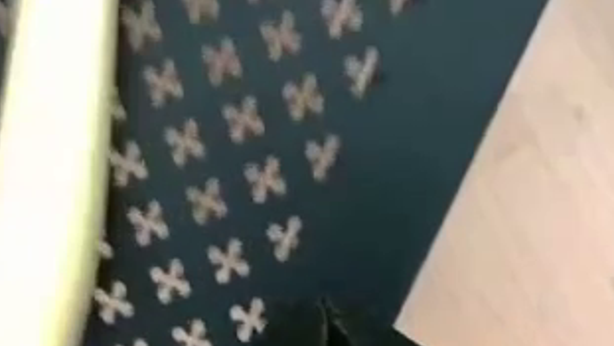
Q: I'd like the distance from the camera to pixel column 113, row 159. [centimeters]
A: 11.4 centimetres.
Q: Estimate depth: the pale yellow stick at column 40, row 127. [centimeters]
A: 11.0 centimetres.
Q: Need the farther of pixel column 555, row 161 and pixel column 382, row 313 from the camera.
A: Pixel column 555, row 161.
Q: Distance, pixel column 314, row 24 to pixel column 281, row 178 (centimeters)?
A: 2.7 centimetres.
